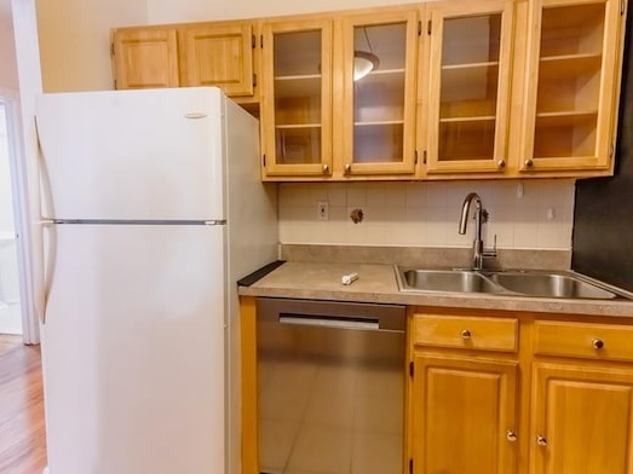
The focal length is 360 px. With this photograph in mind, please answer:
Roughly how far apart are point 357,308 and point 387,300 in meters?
0.13

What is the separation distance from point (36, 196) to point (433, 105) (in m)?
1.68

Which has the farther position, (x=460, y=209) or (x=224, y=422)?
(x=460, y=209)

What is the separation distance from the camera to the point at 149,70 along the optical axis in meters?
1.81

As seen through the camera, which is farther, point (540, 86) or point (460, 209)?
point (460, 209)

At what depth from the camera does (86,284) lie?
139cm

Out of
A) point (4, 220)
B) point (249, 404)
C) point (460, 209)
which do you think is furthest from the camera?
point (4, 220)

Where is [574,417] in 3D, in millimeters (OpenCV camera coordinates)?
(947, 663, 1311)

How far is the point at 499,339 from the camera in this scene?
1343 mm

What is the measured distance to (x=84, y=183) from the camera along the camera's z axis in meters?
1.35

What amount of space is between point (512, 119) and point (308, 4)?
50.2 inches

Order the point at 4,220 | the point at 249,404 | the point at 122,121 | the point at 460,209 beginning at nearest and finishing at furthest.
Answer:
1. the point at 122,121
2. the point at 249,404
3. the point at 460,209
4. the point at 4,220

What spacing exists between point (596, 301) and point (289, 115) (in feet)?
4.96

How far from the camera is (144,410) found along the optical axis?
1421 millimetres

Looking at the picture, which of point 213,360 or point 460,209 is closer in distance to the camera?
point 213,360

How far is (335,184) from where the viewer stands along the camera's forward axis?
2.05 meters

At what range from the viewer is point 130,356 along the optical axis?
1.40m

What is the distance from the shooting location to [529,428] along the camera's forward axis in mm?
1356

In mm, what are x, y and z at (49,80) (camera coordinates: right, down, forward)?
(-1134, -666, 1514)

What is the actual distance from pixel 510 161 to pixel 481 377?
928 millimetres

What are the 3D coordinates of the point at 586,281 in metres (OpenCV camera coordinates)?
(1.24, 0.20, 1.63)

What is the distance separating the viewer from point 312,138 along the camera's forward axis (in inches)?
69.8

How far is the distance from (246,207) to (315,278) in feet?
1.49
